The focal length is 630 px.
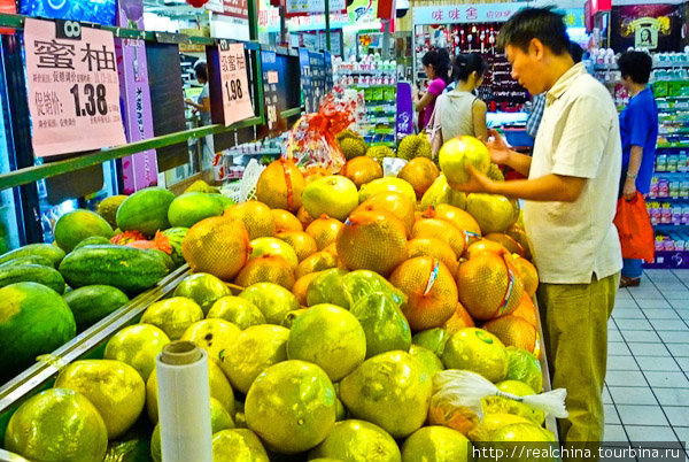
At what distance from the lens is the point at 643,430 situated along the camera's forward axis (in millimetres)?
3449

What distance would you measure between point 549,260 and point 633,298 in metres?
3.80

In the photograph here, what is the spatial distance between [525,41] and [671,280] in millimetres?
4876

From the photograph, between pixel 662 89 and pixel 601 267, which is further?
pixel 662 89

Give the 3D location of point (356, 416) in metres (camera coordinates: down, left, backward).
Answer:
(0.38, -0.02, -1.29)

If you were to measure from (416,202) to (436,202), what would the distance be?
18 centimetres

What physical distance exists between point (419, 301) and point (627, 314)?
4.28 meters

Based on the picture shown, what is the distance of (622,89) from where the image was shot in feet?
24.2

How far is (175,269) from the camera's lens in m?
2.07

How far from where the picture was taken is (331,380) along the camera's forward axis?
1.33 meters

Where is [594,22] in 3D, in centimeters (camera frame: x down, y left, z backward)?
(-296, -354, -888)

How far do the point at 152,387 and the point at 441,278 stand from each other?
2.79 ft

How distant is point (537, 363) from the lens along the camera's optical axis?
1.69 meters

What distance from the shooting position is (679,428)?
3.43 m

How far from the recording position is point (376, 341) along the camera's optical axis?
1.41 m

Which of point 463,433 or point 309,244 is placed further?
point 309,244

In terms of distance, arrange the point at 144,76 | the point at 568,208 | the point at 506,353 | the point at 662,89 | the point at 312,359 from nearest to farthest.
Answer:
the point at 312,359
the point at 506,353
the point at 144,76
the point at 568,208
the point at 662,89

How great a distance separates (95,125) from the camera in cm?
158

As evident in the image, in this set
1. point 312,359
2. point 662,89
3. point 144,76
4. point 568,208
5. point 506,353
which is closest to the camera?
point 312,359

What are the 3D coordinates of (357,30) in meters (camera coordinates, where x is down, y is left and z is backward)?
(-4.58, -0.30, -14.30)

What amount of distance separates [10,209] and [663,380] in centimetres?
431

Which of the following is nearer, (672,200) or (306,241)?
(306,241)
